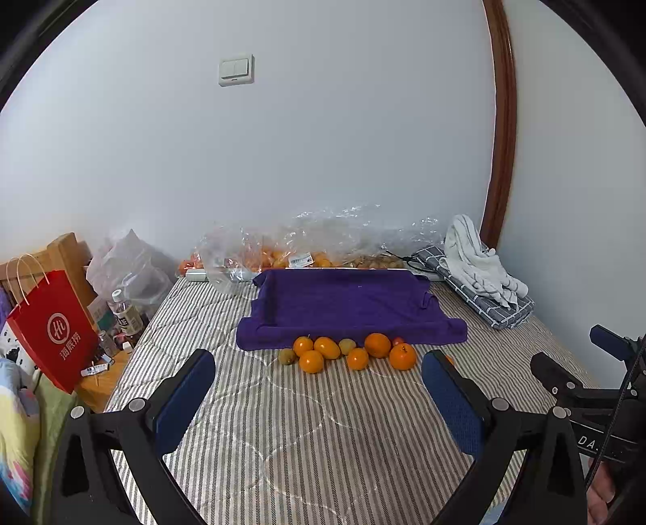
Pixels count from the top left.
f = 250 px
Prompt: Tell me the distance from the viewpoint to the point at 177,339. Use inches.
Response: About 14.9 inches.

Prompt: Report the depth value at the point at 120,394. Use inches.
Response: About 9.9 inches.

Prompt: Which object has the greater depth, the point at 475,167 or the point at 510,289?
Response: The point at 475,167.

